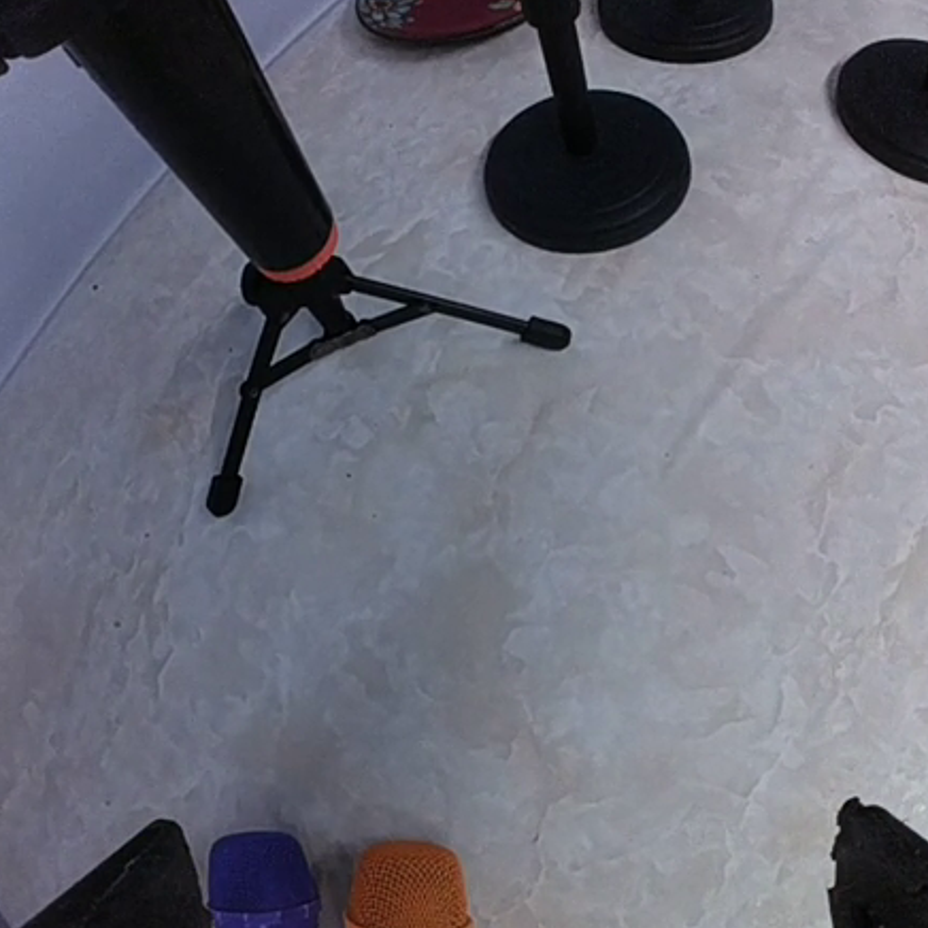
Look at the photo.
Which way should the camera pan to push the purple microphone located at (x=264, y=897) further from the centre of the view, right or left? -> Right.
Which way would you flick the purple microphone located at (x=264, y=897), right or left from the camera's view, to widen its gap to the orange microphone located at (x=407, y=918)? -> Left.
